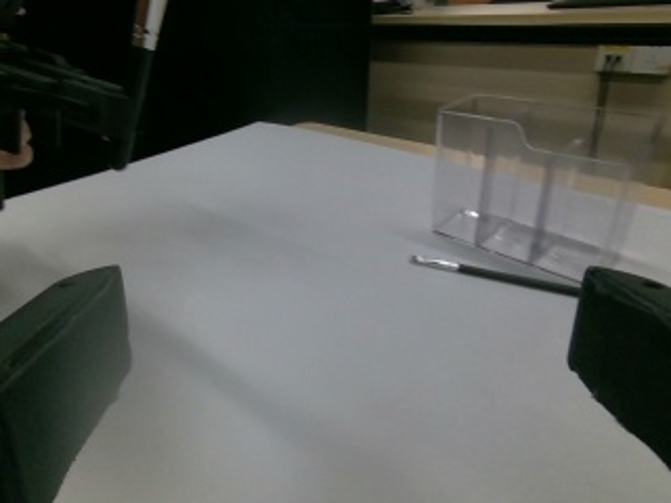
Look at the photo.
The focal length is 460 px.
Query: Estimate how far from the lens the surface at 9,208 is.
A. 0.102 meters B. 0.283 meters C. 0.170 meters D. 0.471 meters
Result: D
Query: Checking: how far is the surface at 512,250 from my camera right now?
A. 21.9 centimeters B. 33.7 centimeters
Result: B
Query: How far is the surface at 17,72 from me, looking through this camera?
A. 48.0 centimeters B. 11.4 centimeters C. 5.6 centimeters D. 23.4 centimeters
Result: D
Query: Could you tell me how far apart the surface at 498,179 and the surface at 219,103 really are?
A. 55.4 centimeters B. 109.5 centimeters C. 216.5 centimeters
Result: B
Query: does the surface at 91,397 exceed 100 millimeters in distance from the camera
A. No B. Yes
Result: A
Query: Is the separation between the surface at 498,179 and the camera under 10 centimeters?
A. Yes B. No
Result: B
